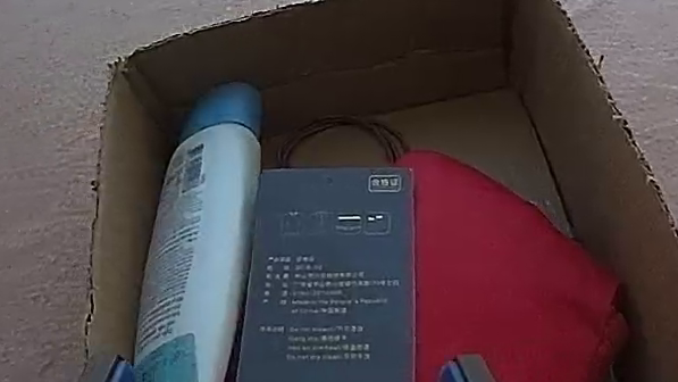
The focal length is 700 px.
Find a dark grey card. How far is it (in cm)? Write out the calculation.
Location: (333, 310)
Endpoints: (243, 318), (414, 320)
Size in pixels = √((414 − 243)² + (320 − 318)²) = 171 px
Actual size ≈ 4.9 cm
Depth = focal length × actual size ÷ size in pixels = 700 × 4.9 ÷ 171 = 20.1 cm
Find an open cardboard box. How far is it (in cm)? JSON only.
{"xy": [644, 234], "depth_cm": 19.2}
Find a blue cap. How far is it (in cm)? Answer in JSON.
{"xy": [226, 110], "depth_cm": 26.6}
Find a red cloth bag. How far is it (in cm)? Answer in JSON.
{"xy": [520, 299], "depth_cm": 20.1}
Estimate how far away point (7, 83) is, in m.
0.376
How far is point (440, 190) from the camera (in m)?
0.224
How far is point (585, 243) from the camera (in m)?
0.235
